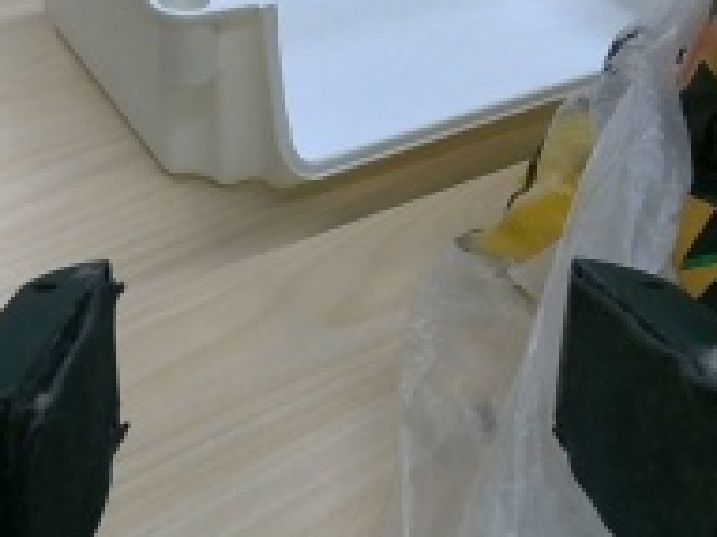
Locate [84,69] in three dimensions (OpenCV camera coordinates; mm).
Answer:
(-123, -89, 353)

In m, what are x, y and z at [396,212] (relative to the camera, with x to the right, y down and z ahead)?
(0.013, -0.021, 0.301)

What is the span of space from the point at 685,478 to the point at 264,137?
0.723 ft

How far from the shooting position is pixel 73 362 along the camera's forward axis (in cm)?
8.1

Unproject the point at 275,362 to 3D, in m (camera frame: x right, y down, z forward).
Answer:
(-0.025, 0.028, 0.244)

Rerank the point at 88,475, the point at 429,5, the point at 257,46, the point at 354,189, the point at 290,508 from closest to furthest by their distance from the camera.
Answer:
the point at 88,475
the point at 290,508
the point at 257,46
the point at 354,189
the point at 429,5

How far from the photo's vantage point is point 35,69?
0.350 metres

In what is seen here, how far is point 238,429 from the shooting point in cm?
22.4

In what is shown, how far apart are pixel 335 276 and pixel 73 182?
0.352 ft

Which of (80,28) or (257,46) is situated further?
(80,28)

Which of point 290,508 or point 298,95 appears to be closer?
point 290,508

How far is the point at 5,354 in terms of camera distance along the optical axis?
0.077 meters

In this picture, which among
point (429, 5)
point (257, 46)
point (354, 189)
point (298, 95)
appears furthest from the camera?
point (429, 5)

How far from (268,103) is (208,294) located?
6.5 centimetres

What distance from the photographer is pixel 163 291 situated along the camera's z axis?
0.854 feet

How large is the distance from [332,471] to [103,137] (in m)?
0.174

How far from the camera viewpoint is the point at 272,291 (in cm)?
26.6

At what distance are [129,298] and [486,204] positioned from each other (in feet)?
0.447

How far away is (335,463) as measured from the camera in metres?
0.220

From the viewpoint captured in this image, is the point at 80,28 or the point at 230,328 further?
the point at 80,28

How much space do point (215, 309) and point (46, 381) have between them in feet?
0.597

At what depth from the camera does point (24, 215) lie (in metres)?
0.280

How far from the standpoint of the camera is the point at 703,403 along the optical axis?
0.231ft
